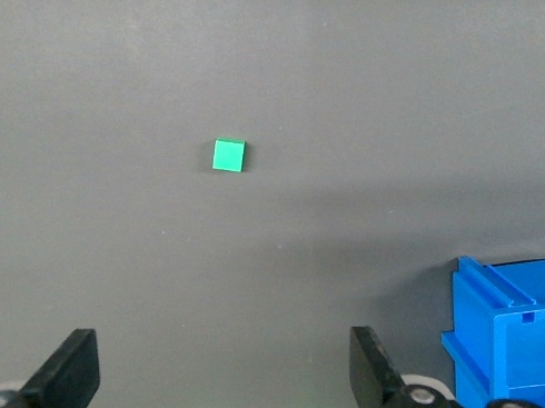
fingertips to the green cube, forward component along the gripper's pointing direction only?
39.8cm
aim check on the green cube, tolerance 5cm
no
